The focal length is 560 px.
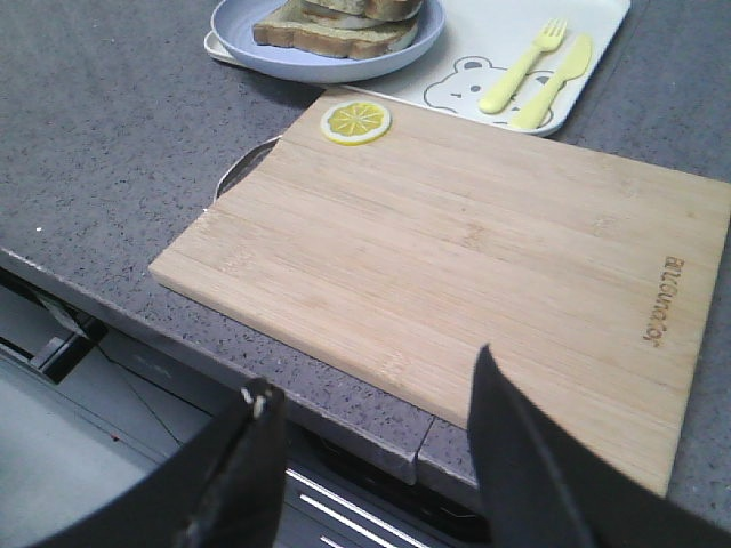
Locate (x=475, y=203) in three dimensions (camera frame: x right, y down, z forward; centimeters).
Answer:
(8.0, -4.0, 39.6)

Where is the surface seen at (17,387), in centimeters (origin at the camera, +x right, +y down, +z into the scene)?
(-73.6, 27.1, 121.3)

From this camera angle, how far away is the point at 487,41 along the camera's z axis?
22.05 inches

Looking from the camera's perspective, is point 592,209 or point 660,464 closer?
point 660,464

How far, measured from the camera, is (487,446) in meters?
0.09

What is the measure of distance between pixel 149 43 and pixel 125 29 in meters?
0.06

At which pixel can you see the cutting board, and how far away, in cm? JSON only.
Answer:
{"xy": [457, 240], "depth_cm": 37.6}

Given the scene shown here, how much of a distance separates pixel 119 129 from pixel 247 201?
7.38 inches

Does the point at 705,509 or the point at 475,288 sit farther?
the point at 475,288

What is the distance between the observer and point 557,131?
18.34 inches

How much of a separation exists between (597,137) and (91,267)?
0.40m

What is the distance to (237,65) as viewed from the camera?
57.9 centimetres

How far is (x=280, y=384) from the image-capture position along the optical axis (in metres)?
0.11

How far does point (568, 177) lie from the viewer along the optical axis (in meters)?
0.41

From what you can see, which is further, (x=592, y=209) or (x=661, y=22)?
(x=661, y=22)

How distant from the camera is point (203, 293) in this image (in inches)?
14.45

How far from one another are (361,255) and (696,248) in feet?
0.69

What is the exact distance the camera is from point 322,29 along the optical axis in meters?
0.53
